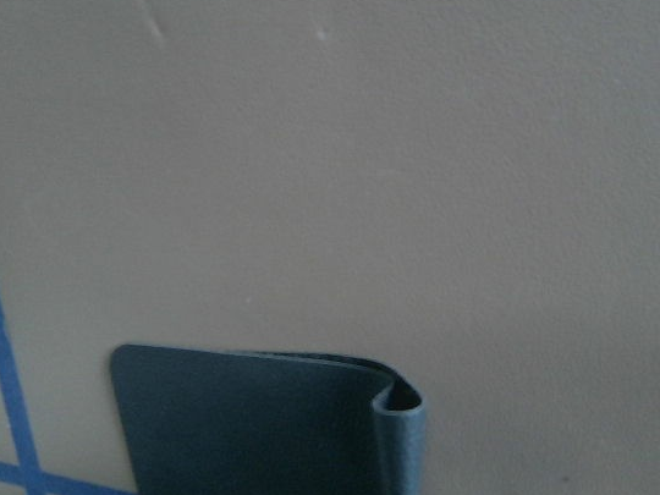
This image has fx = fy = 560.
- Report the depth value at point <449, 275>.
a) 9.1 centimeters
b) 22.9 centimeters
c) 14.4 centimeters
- c
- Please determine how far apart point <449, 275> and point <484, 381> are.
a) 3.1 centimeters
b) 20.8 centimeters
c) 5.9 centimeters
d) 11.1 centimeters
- a
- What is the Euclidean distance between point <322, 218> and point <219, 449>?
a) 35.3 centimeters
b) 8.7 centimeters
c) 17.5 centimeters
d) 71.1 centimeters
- b
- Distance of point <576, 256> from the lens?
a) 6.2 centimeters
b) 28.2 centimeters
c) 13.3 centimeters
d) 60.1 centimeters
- c
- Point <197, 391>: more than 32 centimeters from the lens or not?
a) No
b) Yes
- a
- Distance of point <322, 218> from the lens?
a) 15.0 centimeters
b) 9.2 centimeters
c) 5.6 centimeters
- a
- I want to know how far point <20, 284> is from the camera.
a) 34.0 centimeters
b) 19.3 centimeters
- b
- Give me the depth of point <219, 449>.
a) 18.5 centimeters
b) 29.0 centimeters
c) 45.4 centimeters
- a
